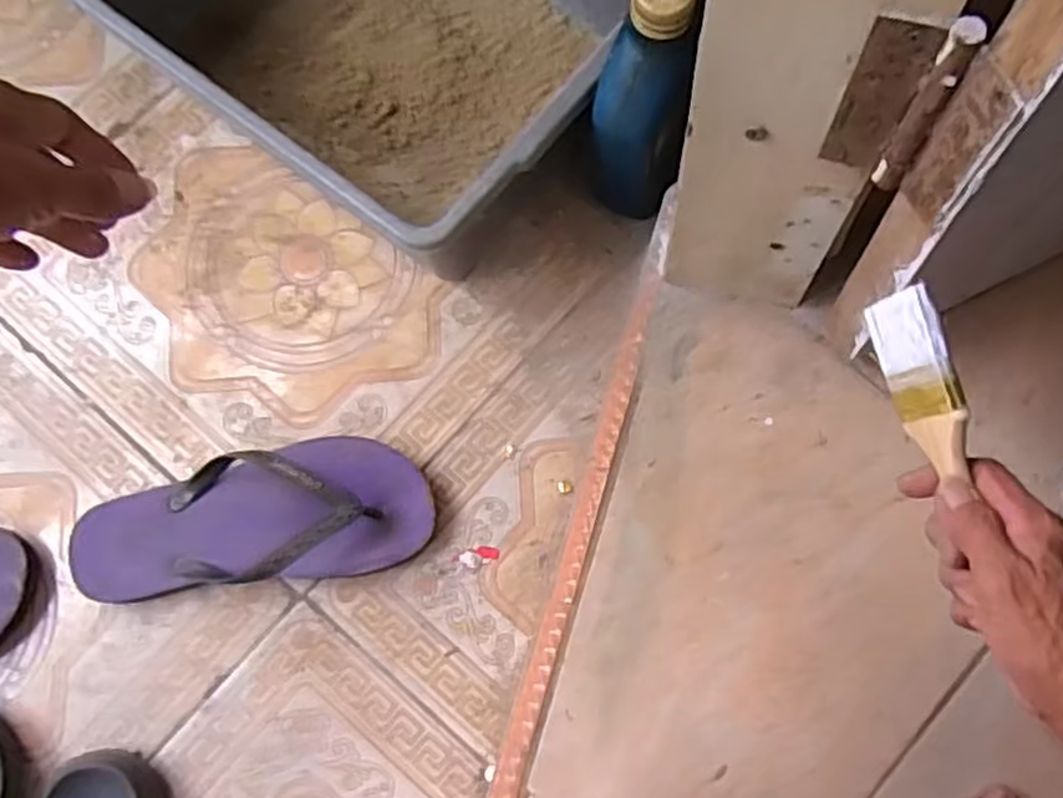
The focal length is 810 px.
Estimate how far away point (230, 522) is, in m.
0.589
